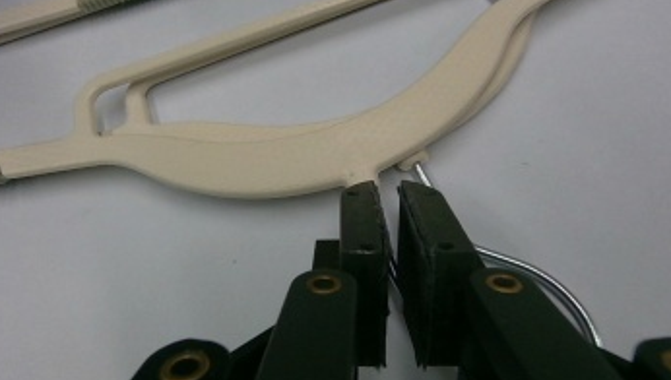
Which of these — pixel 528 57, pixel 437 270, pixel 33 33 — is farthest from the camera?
pixel 33 33

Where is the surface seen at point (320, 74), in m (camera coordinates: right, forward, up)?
(-0.005, 0.144, 0.039)

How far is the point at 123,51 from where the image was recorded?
0.530ft

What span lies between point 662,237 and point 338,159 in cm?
8.5

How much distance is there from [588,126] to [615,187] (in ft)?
0.066

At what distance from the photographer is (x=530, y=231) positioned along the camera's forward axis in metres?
0.109

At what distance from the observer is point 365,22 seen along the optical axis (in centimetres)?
15.2

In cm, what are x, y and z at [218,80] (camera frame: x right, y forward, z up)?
(-4.1, 14.8, 3.8)

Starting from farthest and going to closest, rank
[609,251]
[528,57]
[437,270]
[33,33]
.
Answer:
1. [33,33]
2. [528,57]
3. [609,251]
4. [437,270]

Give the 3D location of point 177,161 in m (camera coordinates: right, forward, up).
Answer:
(-0.040, 0.109, 0.007)

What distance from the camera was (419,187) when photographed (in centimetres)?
9.3

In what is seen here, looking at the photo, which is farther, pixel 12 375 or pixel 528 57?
pixel 528 57

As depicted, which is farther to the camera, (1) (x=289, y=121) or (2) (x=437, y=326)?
(1) (x=289, y=121)

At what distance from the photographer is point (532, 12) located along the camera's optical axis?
139 millimetres

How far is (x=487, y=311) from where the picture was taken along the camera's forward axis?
6.0 centimetres

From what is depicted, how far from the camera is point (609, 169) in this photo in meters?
0.113

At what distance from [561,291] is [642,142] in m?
0.052

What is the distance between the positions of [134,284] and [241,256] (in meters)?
0.035

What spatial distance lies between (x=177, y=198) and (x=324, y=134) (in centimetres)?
4.5

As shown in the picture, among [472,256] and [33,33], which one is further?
[33,33]

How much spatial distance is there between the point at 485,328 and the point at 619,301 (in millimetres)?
60

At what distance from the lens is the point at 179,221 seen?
125 millimetres

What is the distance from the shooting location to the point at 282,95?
0.141 meters
